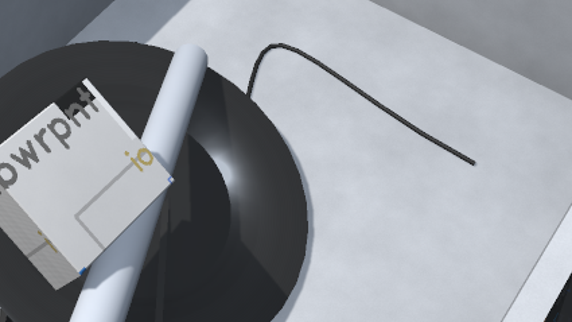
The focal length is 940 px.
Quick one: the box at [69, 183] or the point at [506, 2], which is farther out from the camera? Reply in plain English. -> That would be the point at [506, 2].
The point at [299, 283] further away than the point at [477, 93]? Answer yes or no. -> No.
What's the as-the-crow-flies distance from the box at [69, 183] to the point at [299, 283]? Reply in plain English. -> approx 22.1 centimeters
